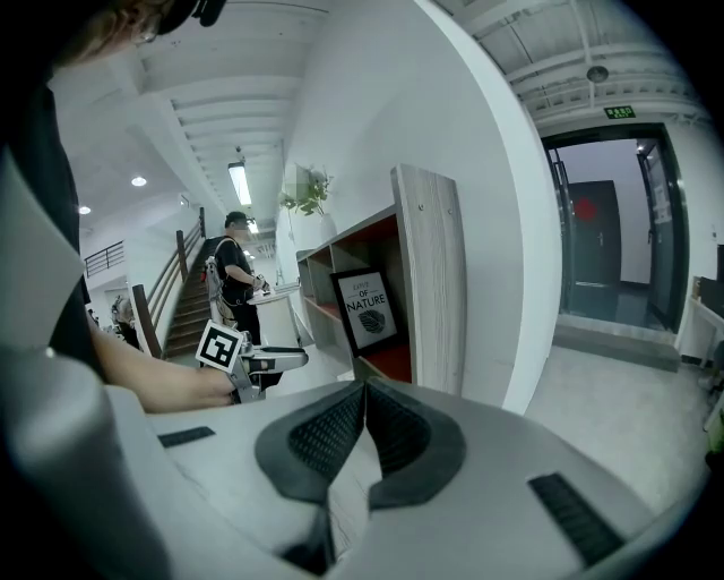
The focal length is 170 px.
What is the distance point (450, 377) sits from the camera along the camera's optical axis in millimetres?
267

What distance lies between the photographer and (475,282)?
24.6cm

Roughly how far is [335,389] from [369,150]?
0.53 m

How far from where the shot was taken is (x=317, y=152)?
2.262 ft

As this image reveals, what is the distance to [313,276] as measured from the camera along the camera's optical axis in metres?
0.69

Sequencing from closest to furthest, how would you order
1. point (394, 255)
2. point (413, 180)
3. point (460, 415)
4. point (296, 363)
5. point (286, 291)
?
point (460, 415)
point (413, 180)
point (296, 363)
point (394, 255)
point (286, 291)

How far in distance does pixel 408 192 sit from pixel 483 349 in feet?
0.90

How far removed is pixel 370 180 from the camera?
1.354ft

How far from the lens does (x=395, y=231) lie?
12.95 inches

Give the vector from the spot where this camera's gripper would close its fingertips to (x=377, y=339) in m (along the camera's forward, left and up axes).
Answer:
(0.298, -0.037, -0.060)

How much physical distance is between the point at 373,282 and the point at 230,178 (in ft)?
10.14

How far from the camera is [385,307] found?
436mm

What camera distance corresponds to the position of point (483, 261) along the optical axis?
0.745 ft

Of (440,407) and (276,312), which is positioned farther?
(276,312)

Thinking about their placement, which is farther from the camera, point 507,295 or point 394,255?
point 394,255

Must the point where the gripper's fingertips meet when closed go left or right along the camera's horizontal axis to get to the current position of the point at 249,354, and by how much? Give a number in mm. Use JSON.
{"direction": "left", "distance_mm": 191}

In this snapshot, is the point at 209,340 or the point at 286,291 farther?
the point at 286,291

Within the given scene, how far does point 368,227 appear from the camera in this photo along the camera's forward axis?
251 millimetres

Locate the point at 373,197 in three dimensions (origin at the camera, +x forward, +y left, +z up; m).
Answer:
(0.418, -0.024, 0.253)

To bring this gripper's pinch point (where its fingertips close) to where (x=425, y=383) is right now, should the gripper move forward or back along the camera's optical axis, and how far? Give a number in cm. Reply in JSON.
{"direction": "forward", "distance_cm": 12.4}

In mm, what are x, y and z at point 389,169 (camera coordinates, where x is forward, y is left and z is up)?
(343, -58, 286)

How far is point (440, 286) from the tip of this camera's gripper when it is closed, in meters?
0.17

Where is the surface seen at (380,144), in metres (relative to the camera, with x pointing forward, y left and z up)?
(0.342, -0.039, 0.365)

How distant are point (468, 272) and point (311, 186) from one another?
1.834 feet

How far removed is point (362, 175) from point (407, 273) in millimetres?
401

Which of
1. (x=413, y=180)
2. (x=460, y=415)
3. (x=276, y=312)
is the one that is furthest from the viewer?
(x=276, y=312)

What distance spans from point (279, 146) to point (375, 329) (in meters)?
2.57
